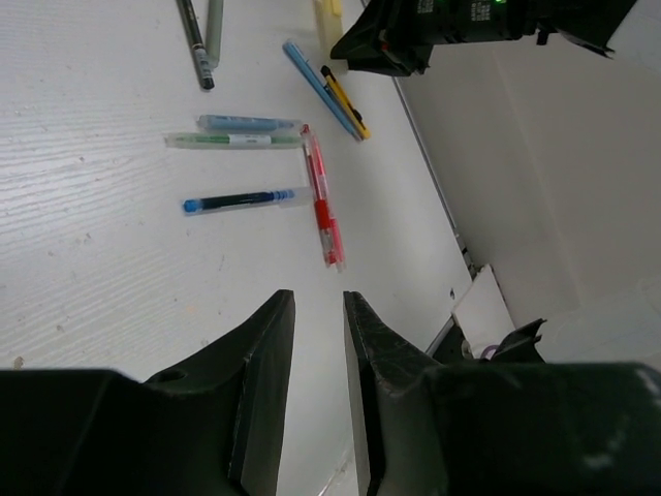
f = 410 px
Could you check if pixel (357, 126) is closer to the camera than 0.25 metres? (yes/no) No.
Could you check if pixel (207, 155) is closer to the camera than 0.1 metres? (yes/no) No.
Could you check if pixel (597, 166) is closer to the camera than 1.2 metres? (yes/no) Yes.
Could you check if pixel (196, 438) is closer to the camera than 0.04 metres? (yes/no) No.
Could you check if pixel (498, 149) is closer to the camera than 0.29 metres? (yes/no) No.
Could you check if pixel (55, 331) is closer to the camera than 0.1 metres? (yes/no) No.
